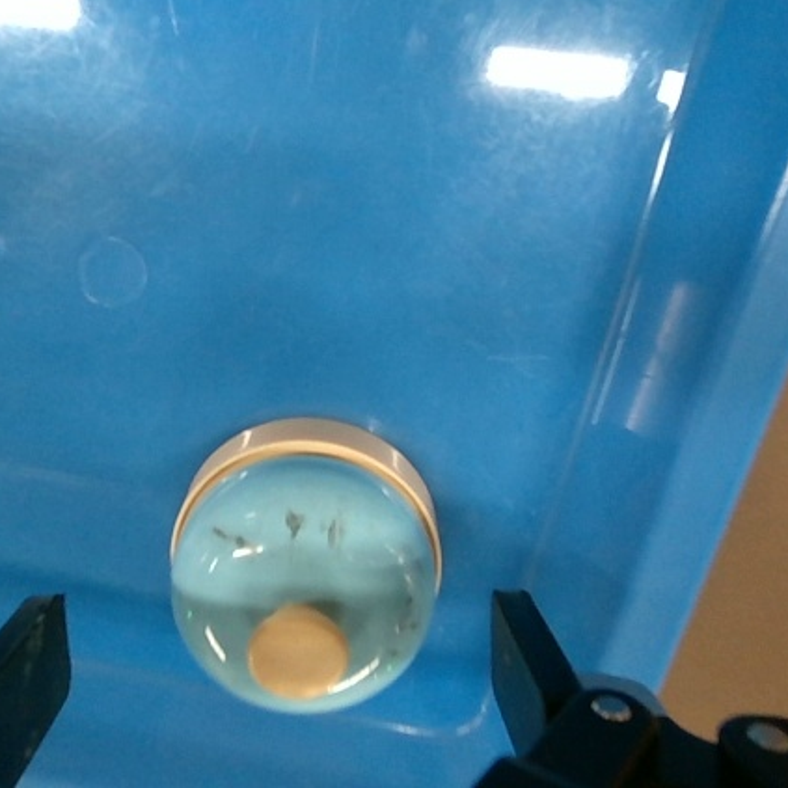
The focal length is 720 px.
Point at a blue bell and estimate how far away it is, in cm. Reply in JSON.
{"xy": [306, 561], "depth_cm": 14.2}
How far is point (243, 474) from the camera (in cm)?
15.6
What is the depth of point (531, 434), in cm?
17.1
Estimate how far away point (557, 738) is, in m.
0.097
